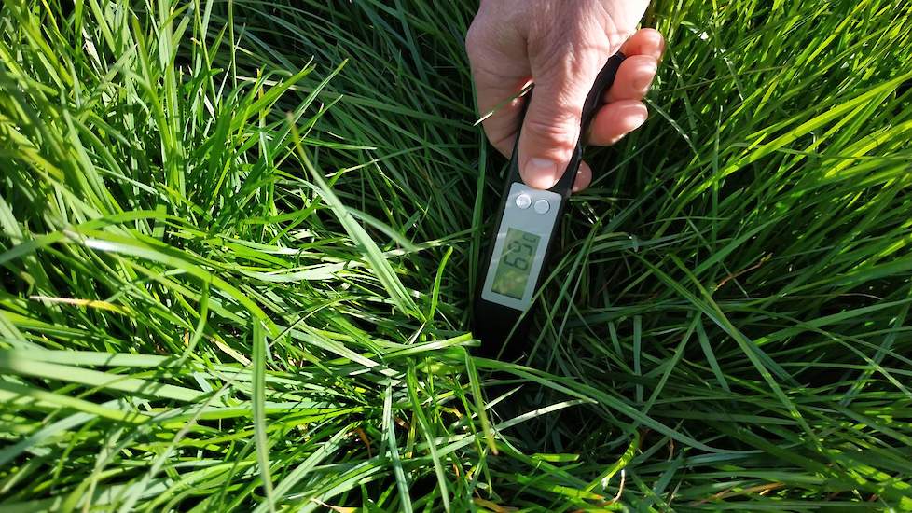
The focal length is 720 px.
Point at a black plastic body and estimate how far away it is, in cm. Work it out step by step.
Pixel: (504, 318)
Opposite edges: (484, 354), (618, 52)
Span in the image = √((618 - 484)² + (354 - 52)²) = 330 px
Actual span ≈ 14.8 cm
Depth = focal length × actual span / span in the image = 720 × 14.8 / 330 = 32.3 cm
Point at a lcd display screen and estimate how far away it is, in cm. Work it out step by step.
Pixel: (516, 263)
Opposite edges: (506, 295), (525, 231)
Span in the image = √((525 - 506)² + (295 - 231)²) = 67 px
Actual span ≈ 2.9 cm
Depth = focal length × actual span / span in the image = 720 × 2.9 / 67 = 31.2 cm
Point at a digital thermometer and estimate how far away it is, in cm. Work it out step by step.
Pixel: (527, 240)
Opposite edges: (482, 352), (619, 52)
Span in the image = √((619 - 482)² + (352 - 52)²) = 330 px
Actual span ≈ 14.4 cm
Depth = focal length × actual span / span in the image = 720 × 14.4 / 330 = 31.4 cm
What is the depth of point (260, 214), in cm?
28.8
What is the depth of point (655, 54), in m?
0.337
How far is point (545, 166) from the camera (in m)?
0.313
